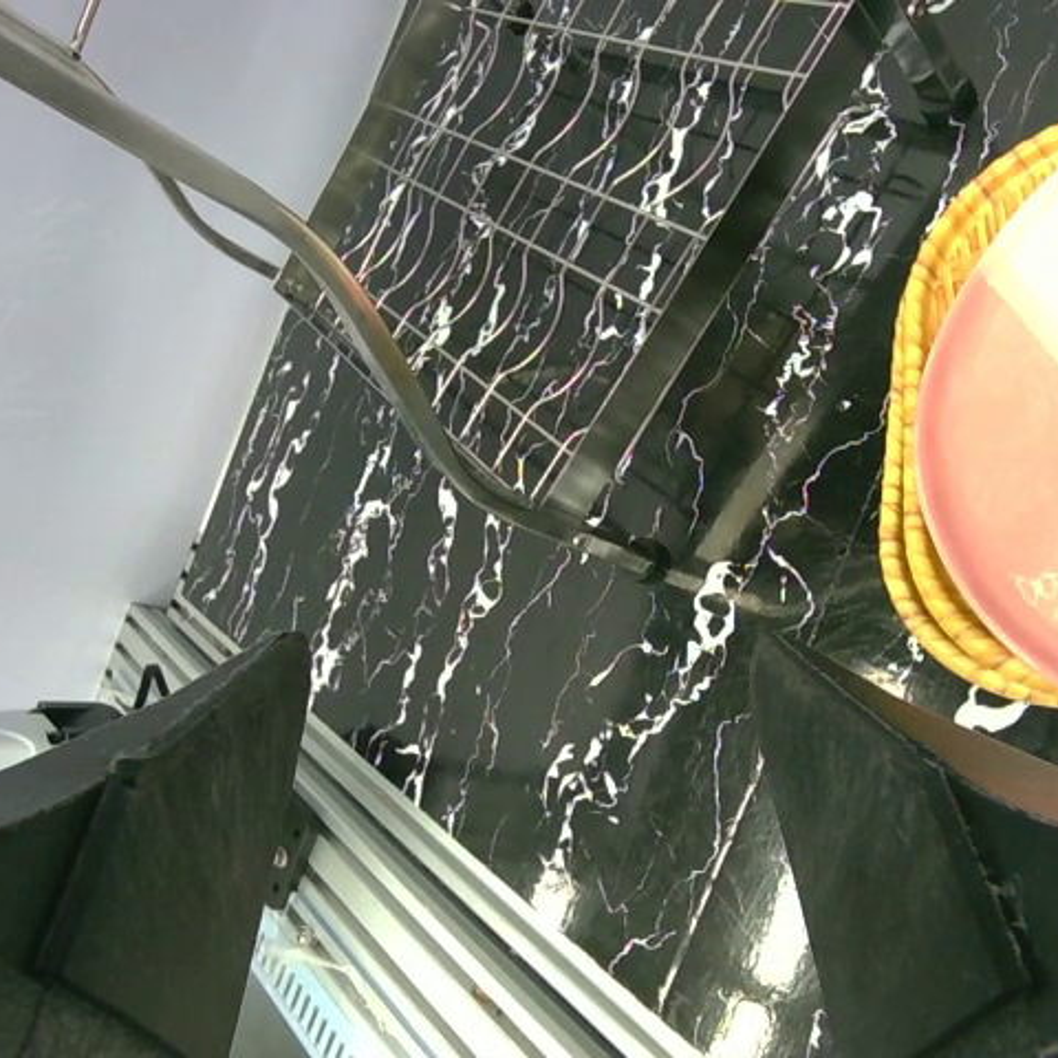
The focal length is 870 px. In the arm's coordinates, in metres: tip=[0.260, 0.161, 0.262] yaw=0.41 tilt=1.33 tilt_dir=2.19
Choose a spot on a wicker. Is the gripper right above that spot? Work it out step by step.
Wicker: at (933, 611)
Spot straight below the gripper: (971, 773)
Offset right in the image: about 0.014 m (measured parallel to the ground, though from here the point appears left of the landing spot)
Offset up in the image: about 0.047 m
Image right, in the arm's axes = (cos(yaw), sin(yaw)) = (cos(0.41), sin(0.41)) = (0.917, 0.399)
Image up, in the arm's axes = (-sin(yaw), cos(yaw)) = (-0.399, 0.917)
Move = offset right * image right + offset up * image up = 0.014 * (0.917, 0.399) + 0.047 * (-0.399, 0.917) = (-0.006, 0.049) m
Goal = tip + move = (0.260, 0.161) + (-0.006, 0.049) = (0.254, 0.210) m
Distance to move = sqrt((-0.006)^2 + 0.049^2) = 0.049 m
Lined up (within 0.02 m)? 0.049 >= 0.02, so no
